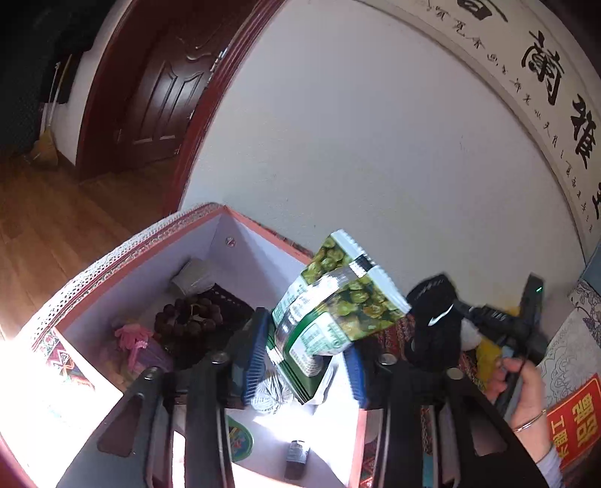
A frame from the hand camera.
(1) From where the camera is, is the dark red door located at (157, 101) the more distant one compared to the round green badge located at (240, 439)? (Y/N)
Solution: Y.
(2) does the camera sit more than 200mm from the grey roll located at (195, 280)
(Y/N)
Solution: Y.
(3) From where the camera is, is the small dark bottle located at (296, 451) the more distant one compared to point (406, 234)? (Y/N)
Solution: N.
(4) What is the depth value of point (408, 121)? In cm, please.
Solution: Approx. 56.8cm.
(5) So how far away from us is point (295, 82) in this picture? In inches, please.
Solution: Approx. 22.5in.
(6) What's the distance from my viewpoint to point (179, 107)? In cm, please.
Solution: Approx. 137.2cm.
